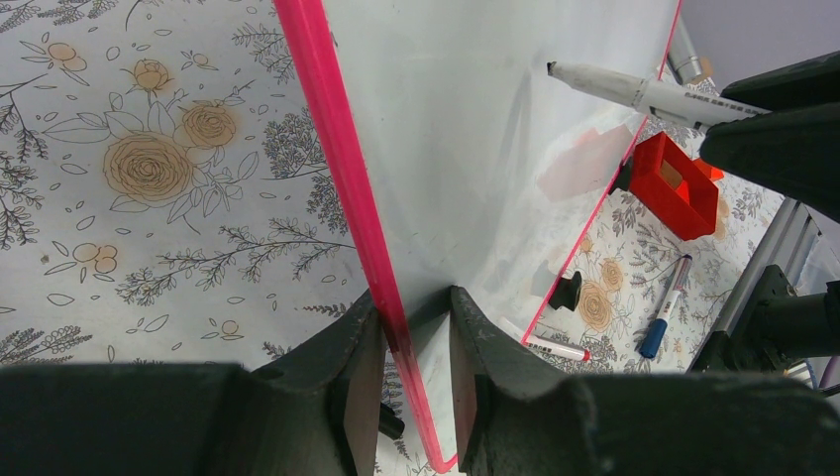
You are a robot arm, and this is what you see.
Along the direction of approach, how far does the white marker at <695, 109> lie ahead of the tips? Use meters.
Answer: 0.024 meters
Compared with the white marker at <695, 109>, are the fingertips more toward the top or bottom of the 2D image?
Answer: bottom
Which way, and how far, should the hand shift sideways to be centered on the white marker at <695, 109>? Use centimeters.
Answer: right by 8.0 centimeters
